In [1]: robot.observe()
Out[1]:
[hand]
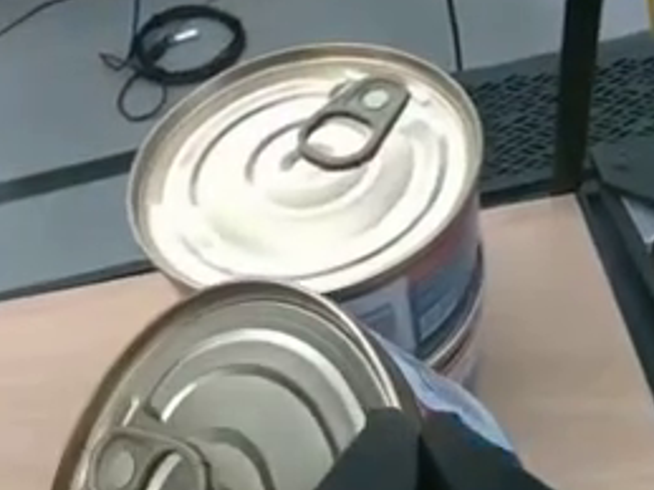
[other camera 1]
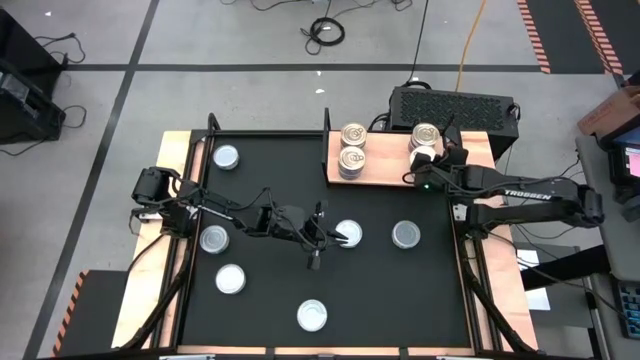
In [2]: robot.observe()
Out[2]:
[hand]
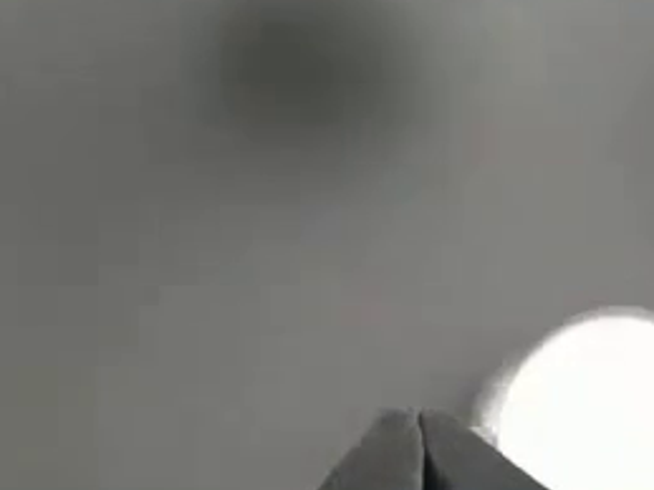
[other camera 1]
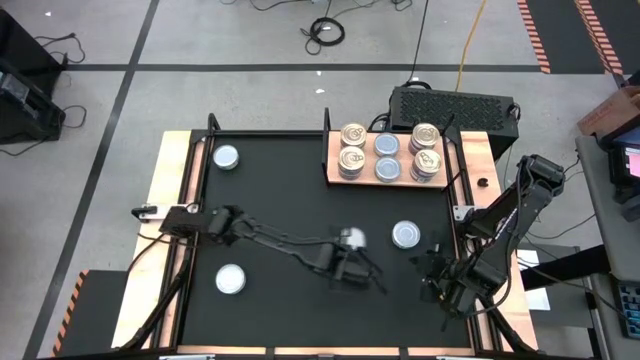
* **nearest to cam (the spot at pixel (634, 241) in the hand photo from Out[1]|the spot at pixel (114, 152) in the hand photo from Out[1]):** the spot at pixel (634, 241) in the hand photo from Out[1]
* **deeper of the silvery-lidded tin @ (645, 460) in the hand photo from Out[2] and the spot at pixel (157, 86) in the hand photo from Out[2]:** the spot at pixel (157, 86) in the hand photo from Out[2]
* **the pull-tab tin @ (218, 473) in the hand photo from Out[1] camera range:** 13.2 cm
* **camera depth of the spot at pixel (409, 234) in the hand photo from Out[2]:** 25.5 cm
